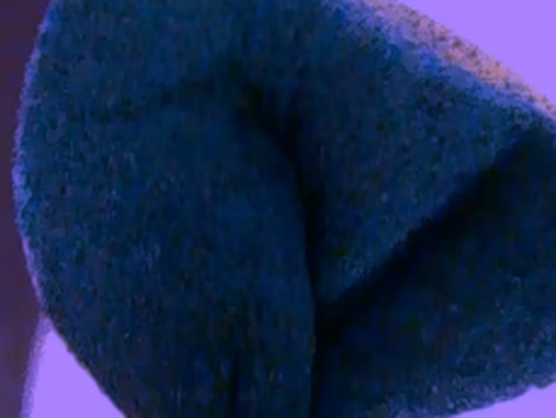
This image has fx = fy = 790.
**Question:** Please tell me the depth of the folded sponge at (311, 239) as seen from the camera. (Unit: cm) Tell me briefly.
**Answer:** The folded sponge at (311, 239) lies at roughly 8.2 cm from the camera.

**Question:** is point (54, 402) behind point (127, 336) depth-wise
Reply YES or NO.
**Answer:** YES

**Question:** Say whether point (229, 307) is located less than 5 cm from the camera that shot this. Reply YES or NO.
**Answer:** NO

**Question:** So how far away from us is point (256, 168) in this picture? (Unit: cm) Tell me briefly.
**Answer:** Relative to the camera, point (256, 168) sits at a depth of 8.3 cm.

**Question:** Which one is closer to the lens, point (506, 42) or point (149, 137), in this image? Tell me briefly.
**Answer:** Of point (506, 42) and point (149, 137), the shallower in depth is point (149, 137).

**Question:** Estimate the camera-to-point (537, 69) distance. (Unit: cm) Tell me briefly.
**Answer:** The camera sees point (537, 69) at a depth of 15.8 cm.

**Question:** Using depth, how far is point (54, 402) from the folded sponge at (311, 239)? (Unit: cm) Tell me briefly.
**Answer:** Between point (54, 402) and the folded sponge at (311, 239), the distance is 8.9 cm.

